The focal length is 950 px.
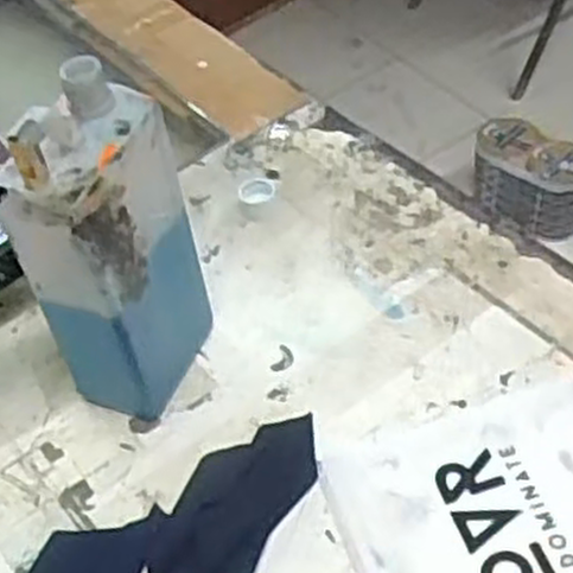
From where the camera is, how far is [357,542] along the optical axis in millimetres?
540

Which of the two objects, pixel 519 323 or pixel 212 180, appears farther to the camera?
pixel 212 180

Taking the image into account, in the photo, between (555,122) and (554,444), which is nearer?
(554,444)

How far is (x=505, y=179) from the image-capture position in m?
1.711

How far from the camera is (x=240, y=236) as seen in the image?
0.713 meters

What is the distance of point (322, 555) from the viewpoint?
536 millimetres

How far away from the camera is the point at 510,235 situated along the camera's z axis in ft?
2.241

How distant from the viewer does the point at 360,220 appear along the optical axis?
70.9 cm

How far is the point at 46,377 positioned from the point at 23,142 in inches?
8.74

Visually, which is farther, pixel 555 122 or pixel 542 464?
pixel 555 122

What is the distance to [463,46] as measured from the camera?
2.049 metres

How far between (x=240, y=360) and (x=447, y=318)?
0.142 m

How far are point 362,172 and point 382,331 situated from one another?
0.499 feet

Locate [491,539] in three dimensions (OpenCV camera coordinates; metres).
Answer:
(0.117, 0.144, 0.533)

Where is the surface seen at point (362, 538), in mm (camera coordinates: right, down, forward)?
(44, 146, 542)

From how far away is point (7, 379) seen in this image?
647 millimetres

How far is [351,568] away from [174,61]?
1.674 ft

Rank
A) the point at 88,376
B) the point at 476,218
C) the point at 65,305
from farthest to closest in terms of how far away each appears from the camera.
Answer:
the point at 476,218 → the point at 88,376 → the point at 65,305

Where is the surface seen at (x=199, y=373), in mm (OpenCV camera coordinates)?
(-58, 59, 636)

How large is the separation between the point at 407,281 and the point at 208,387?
0.522 feet

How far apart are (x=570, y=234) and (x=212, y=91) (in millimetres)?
1084

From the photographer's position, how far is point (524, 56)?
2033mm

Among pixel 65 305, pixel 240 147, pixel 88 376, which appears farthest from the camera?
pixel 240 147
